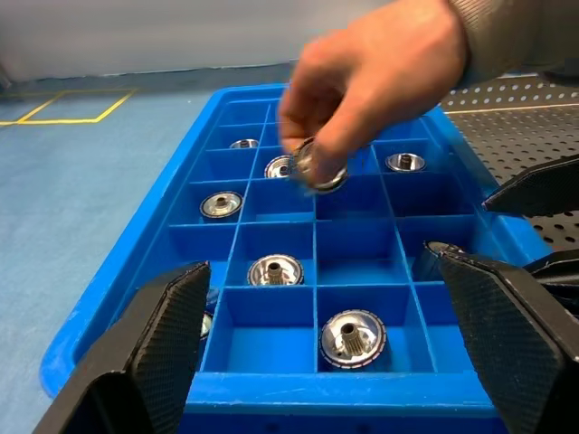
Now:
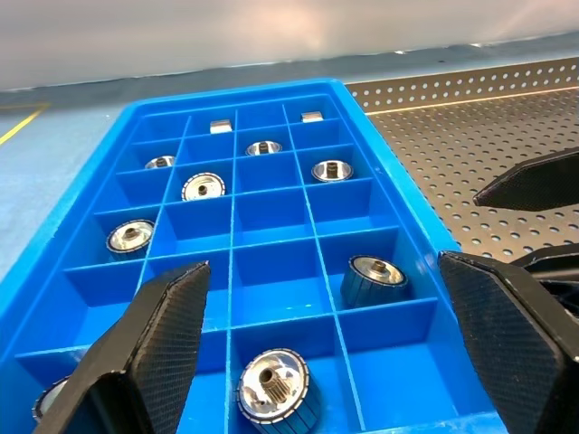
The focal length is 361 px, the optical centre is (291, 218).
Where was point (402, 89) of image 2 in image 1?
[477, 90]
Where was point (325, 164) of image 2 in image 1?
[399, 156]
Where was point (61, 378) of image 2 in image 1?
hidden
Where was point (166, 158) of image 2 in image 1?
[249, 141]
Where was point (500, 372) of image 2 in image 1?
on the gripper
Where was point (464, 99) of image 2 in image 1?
[544, 104]
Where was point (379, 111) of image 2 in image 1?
[451, 111]
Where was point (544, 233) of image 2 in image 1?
out of view
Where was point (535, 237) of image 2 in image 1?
out of view
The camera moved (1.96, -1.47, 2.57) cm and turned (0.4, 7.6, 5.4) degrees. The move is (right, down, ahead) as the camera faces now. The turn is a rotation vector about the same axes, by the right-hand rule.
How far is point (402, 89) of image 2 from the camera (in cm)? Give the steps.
In image 1: (477, 90)
Lens distortion: small
Without the rotation = (477, 90) rotated by (-0.4, -7.6, -5.4) degrees = (408, 86)
Disparity in x = 408 − 402 = 6 px, too small to triangulate
Estimated depth ≈ 52.2 cm
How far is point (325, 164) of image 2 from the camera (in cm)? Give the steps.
In image 1: (399, 156)
Lens distortion: small
Without the rotation = (399, 156) rotated by (-0.4, -7.6, -5.4) degrees = (343, 153)
Disparity in x = 343 − 325 = 18 px
Pixels from centre = 343 − 291 = 52 px
Depth = (focal length × move right − pixels from centre × move ahead) ÷ disparity = (361 × 1.96 − 52 × 2.57) ÷ 18 = (707.56 − 133.64) ÷ 18 = 573.92 ÷ 18 = 31.9 cm
